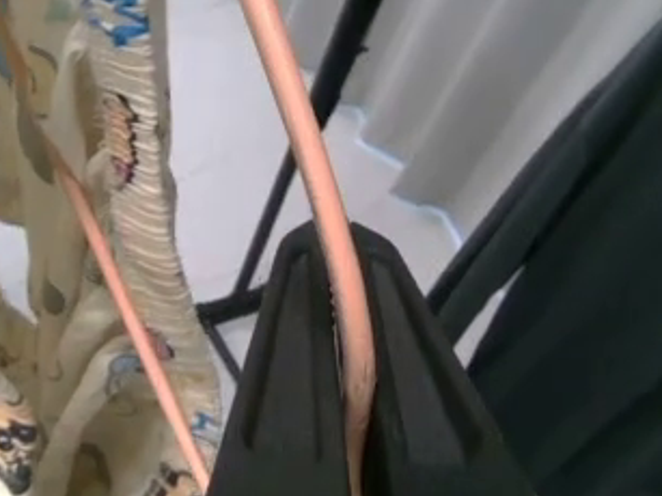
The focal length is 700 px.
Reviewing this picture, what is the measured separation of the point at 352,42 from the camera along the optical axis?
91.2 centimetres

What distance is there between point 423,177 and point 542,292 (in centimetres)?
105.3

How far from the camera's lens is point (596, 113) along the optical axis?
0.503 meters

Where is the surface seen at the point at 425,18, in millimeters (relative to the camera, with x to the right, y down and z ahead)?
(203, -505, 1554)

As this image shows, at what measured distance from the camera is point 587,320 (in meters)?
0.627

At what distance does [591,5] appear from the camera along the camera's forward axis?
127.2cm

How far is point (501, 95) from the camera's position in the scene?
1.468 m

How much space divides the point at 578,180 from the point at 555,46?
2.968 feet

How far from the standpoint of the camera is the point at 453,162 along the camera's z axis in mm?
1604

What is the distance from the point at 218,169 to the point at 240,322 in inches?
16.69

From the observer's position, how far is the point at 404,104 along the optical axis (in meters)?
1.684

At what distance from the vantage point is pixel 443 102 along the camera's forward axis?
1542 mm

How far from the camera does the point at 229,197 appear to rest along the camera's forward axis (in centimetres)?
152.5

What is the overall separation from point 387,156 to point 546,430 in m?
1.139

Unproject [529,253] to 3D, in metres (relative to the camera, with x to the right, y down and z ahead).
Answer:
(0.168, 0.005, 0.609)

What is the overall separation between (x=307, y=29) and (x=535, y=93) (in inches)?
27.45

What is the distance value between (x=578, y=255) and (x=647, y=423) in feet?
0.832

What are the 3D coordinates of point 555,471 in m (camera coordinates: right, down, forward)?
(0.245, 0.246, 0.777)
